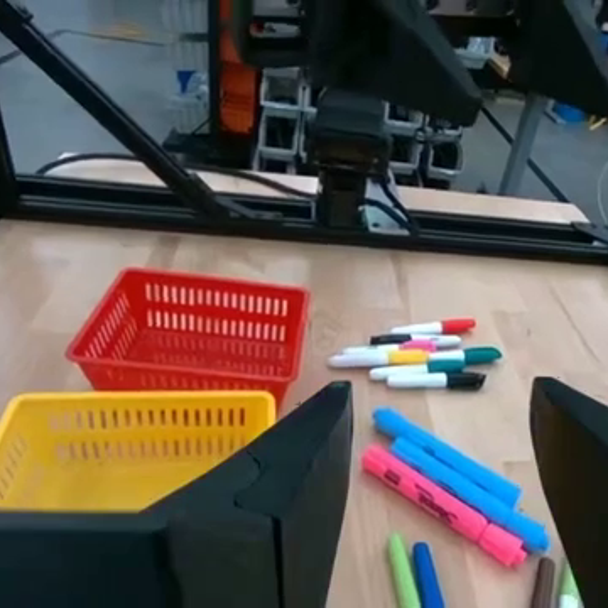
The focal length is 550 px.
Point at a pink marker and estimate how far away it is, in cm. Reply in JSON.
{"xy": [495, 541], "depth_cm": 34.1}
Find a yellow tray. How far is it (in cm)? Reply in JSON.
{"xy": [90, 450], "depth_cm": 34.9}
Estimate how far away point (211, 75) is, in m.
2.47
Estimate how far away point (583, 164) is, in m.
3.63
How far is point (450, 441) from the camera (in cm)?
42.0
